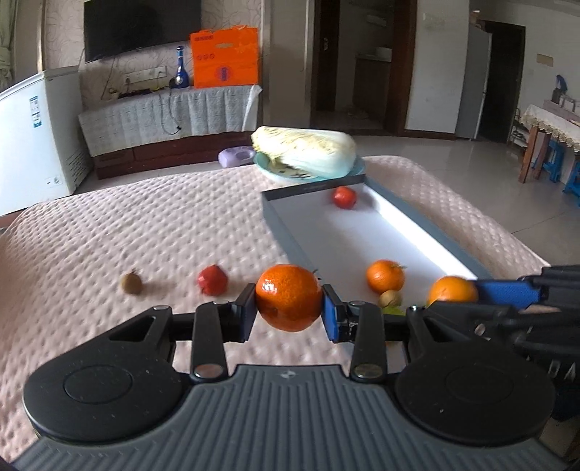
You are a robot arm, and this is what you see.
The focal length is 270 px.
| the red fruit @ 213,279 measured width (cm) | 3.2 |
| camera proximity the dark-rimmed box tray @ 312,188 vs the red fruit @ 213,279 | red fruit |
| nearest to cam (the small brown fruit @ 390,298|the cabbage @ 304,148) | small brown fruit |
